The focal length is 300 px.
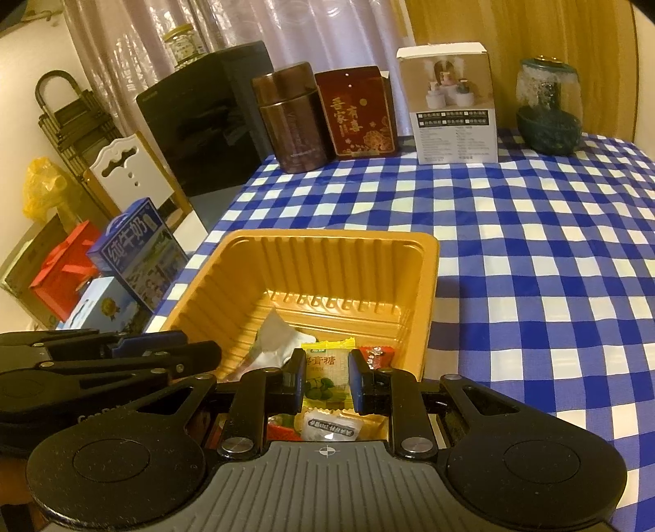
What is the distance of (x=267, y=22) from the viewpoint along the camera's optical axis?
101.5cm

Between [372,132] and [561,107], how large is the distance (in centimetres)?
33.3

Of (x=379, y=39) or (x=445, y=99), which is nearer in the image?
(x=445, y=99)

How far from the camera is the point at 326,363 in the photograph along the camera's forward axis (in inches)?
5.25

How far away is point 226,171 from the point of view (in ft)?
2.592

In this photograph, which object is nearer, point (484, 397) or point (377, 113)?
point (484, 397)

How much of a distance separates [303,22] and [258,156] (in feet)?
2.898

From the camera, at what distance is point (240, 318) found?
308 mm

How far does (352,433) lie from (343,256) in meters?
0.154

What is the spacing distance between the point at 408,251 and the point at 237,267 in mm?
174

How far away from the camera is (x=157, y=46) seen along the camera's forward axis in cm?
109.4

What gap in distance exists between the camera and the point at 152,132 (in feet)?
2.349

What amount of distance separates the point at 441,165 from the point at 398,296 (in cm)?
28.1

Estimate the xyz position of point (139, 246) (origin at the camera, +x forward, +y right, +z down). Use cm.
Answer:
(72.6, -51.3, -9.9)

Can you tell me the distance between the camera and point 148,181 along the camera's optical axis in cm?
118.1

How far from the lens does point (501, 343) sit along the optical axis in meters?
0.222

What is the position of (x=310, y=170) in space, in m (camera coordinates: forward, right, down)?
(0.528, -0.028, -0.203)

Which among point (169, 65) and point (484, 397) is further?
point (169, 65)

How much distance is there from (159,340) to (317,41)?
1.454m

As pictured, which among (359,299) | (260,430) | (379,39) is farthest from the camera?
(379,39)

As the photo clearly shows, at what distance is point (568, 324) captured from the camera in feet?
0.676

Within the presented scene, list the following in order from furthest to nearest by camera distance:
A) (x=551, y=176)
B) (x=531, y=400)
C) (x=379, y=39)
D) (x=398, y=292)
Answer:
1. (x=379, y=39)
2. (x=551, y=176)
3. (x=398, y=292)
4. (x=531, y=400)

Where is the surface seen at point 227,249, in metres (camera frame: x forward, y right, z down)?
(0.306, -0.103, -0.035)
